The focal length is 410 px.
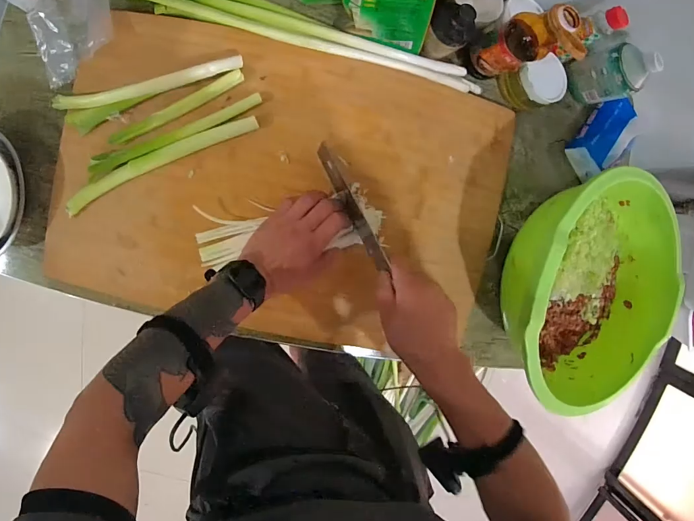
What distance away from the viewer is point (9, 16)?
40.3 centimetres

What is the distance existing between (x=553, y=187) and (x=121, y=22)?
0.742 meters

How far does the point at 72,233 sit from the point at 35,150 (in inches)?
5.56

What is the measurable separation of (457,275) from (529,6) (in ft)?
1.379

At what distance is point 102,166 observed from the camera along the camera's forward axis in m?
0.458

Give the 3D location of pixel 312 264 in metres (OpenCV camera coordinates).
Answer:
(-0.041, 0.004, 0.485)

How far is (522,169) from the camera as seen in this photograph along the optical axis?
2.002ft

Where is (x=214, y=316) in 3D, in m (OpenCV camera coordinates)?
(-0.135, 0.060, 0.402)

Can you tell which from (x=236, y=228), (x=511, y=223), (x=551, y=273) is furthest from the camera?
(x=511, y=223)

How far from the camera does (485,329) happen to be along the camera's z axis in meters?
0.642

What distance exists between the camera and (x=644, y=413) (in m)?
1.846

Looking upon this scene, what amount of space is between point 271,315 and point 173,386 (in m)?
0.226

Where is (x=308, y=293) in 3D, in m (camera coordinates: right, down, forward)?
(-0.052, 0.045, 0.558)

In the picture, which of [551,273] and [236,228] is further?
[236,228]

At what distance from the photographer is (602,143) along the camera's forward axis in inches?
22.03

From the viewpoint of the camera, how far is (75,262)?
0.489 meters

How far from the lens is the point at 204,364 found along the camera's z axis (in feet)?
1.236

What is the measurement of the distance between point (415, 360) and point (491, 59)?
40.9 cm

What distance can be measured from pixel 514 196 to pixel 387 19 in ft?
1.103

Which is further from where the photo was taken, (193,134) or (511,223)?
(511,223)

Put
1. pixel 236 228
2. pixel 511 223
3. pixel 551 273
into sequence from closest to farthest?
pixel 551 273, pixel 236 228, pixel 511 223

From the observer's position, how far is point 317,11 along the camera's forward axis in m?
0.507
